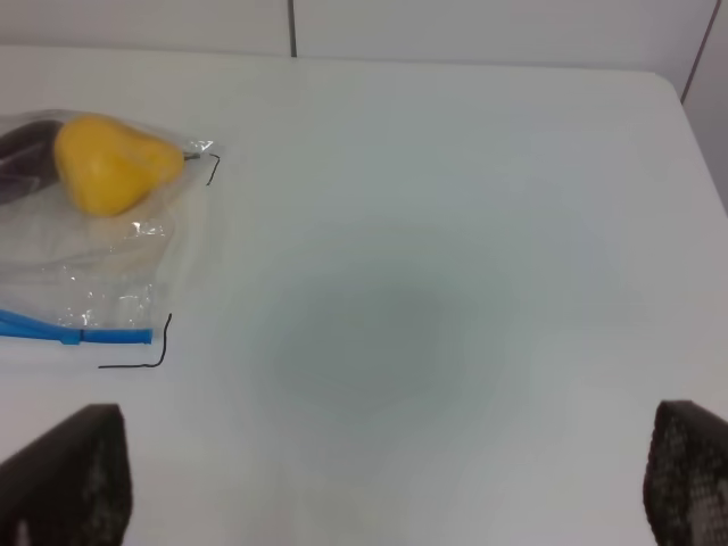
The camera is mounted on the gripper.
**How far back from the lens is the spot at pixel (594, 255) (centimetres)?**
51.1 centimetres

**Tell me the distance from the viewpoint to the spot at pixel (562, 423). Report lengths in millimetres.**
420 millimetres

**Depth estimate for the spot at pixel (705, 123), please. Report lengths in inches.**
27.8 inches

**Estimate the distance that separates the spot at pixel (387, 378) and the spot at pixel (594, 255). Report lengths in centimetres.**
18.8 centimetres

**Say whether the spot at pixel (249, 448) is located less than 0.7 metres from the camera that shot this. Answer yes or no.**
Yes

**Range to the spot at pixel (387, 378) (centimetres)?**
44.0 centimetres

